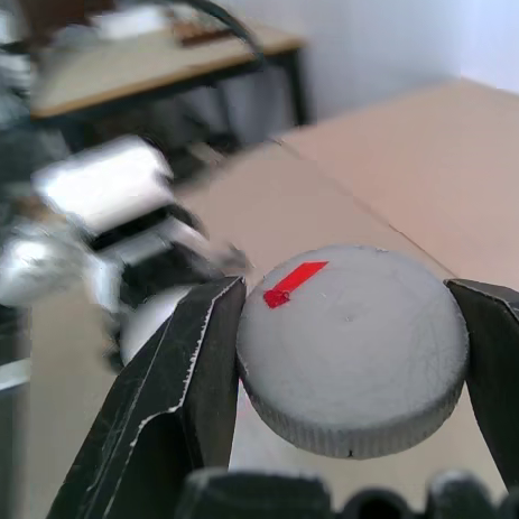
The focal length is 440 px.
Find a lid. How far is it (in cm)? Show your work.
Pixel: (352, 363)
Edge pixels: (238, 352), (467, 352)
Size in the image = 467 - 238 = 229 px
Actual size ~ 4.4 cm
Depth = focal length * actual size / size in the image = 440 * 4.4 / 229 = 8.5 cm
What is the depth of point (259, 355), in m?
0.086
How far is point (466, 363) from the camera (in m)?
0.083
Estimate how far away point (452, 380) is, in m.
0.079
